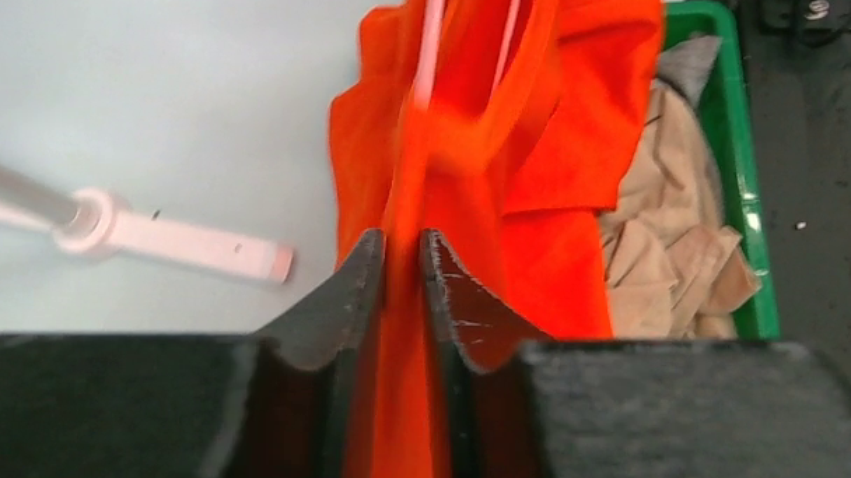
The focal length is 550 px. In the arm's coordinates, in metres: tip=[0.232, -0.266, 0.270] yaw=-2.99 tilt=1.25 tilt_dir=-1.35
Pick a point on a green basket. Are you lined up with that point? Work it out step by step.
Green basket: pixel (725, 105)
Where the gripper would land if it went straight down: (401, 243)
Error right in the picture ≈ 0.173 m
Error up in the picture ≈ 0.132 m
Picture right, in the arm's axes = (cos(yaw), sin(yaw)) = (cos(-2.99), sin(-2.99)) = (-0.989, -0.151)
Picture up, in the arm's axes = (-sin(yaw), cos(yaw)) = (0.151, -0.989)
Move = error right · picture right + error up · picture up = 0.173 · (-0.989, -0.151) + 0.132 · (0.151, -0.989) = (-0.151, -0.157) m
Goal = tip + move = (0.232, -0.266) + (-0.151, -0.157) = (0.081, -0.423) m
Length of the move = √((-0.151)² + (-0.157)²) = 0.218 m
Lined up (within 0.02 m)? 0.218 ≥ 0.02, so no
